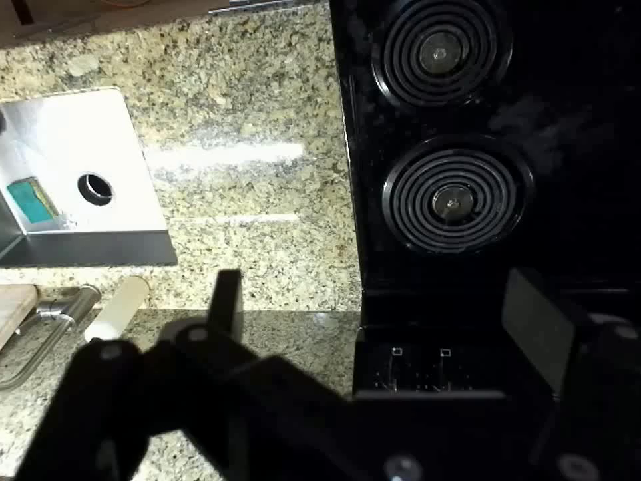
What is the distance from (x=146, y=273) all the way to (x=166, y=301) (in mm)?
82

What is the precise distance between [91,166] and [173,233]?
28.4 cm

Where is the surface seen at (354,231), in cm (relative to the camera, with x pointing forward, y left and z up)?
(89.0, -6.1, 1.6)

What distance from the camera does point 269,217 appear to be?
94.2 centimetres

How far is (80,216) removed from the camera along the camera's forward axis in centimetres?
117.9

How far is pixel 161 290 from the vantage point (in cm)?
108.7

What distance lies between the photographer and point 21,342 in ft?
3.439

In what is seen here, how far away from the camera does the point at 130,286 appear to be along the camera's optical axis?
1073 mm

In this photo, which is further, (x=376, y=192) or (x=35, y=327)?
(x=35, y=327)

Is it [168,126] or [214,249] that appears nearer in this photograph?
[168,126]

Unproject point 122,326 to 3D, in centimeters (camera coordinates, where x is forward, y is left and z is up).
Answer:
(100.3, 41.7, -18.1)

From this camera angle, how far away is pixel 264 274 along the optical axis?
1.022 m

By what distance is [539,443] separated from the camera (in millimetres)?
87

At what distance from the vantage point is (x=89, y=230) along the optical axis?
1202mm

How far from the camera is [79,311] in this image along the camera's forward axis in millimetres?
1080

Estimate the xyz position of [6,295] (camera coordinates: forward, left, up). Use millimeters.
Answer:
(1109, 743, -131)

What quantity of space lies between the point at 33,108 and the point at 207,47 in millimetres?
508

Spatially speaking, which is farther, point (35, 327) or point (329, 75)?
point (35, 327)

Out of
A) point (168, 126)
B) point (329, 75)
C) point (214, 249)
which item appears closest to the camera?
point (329, 75)

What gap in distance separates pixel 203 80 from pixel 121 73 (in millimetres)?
145

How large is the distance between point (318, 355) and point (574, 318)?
2.789 ft

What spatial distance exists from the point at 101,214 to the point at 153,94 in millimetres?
460

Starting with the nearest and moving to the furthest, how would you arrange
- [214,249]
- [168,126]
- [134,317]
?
1. [168,126]
2. [214,249]
3. [134,317]
